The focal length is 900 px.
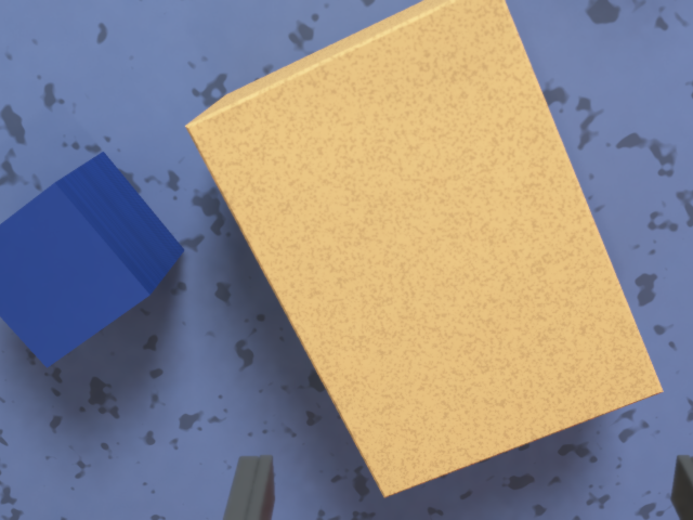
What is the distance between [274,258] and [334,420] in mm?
94

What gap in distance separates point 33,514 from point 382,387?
0.160m

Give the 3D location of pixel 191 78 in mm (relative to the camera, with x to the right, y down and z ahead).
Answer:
(-47, -55, 273)

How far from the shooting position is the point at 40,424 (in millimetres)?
317

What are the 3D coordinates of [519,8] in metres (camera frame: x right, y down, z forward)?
(0.050, -0.073, 0.259)

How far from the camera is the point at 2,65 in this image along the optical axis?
276mm

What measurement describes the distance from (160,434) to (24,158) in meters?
0.104

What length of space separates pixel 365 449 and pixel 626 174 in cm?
11.5

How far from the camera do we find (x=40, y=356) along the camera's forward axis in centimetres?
26.3

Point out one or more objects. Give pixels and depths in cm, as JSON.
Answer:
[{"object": "cube", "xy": [72, 259], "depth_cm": 25.2}, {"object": "box", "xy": [429, 241], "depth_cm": 22.9}]

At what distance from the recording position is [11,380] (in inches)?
12.27

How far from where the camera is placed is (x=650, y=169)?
0.271m

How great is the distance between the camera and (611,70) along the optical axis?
0.263 meters

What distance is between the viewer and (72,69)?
0.902ft

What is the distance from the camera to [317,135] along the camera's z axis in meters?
0.222
